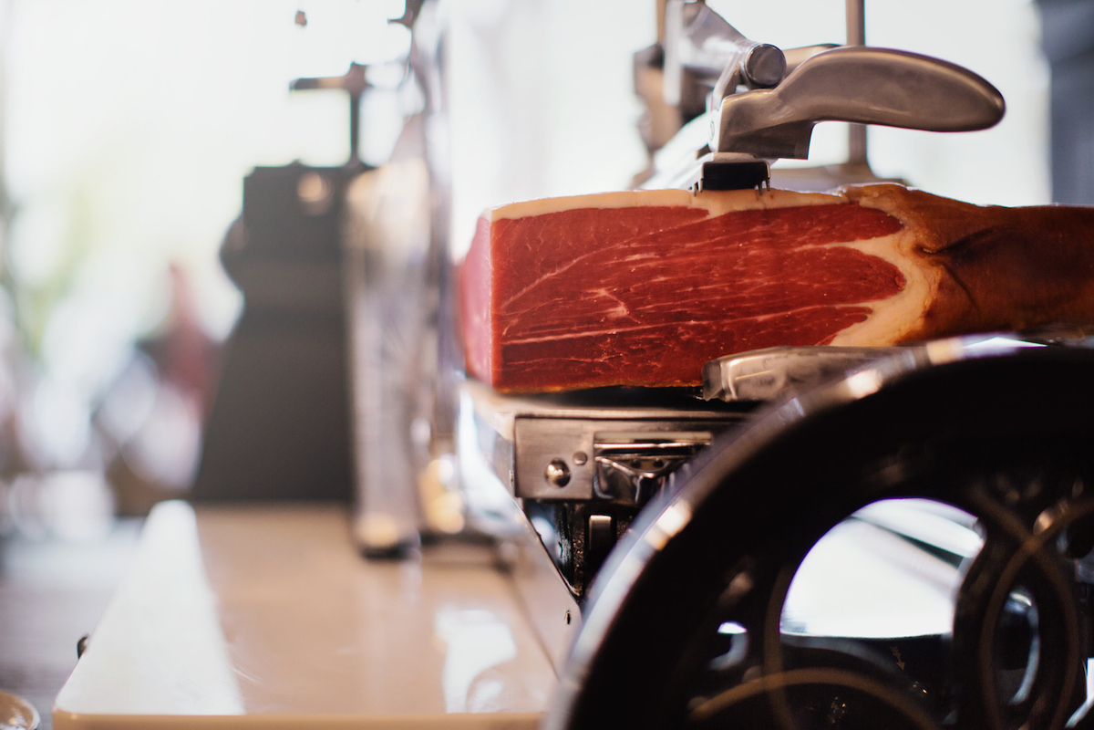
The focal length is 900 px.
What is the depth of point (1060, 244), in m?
0.517
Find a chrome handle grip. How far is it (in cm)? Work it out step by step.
Pixel: (855, 100)
Endpoints: (713, 122), (989, 83)
Apparent size = √((989 − 713)² + (122 − 83)²) = 279 px
True size ≈ 14.0 cm
Distance from the camera = focal length × true size ÷ apparent size = 900 × 14.0 ÷ 279 = 45.2 cm
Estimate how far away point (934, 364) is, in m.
0.317
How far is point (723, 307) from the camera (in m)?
0.509
